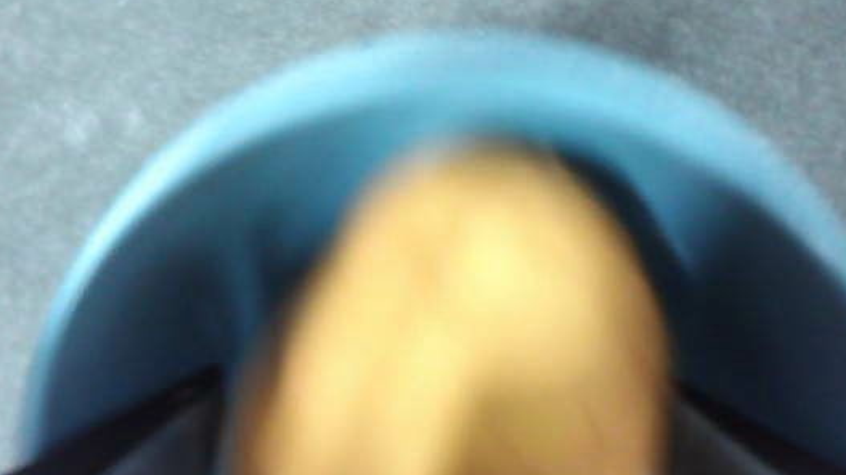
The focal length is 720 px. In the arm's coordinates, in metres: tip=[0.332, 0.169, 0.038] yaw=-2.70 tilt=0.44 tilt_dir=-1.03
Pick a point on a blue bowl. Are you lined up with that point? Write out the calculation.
Blue bowl: pixel (204, 243)
Spot straight below the gripper: (435, 384)
Gap right in the image ≈ -0.038 m
Gap up in the image ≈ 0.025 m
Image right, in the arm's axes = (cos(yaw), sin(yaw)) = (cos(-2.70), sin(-2.70)) = (-0.904, -0.427)
Image up, in the arm's axes = (-sin(yaw), cos(yaw)) = (0.427, -0.904)
Move = gap right · image right + gap up · image up = -0.038 · (-0.904, -0.427) + 0.025 · (0.427, -0.904) = (0.045, -0.006) m
New position = tip + move = (0.332, 0.169) + (0.045, -0.006) = (0.377, 0.163) m
Distance to move = √(0.045² + (-0.006)²) = 0.045 m
Lined up (within 0.02 m)? 0.045 ≥ 0.02, so no
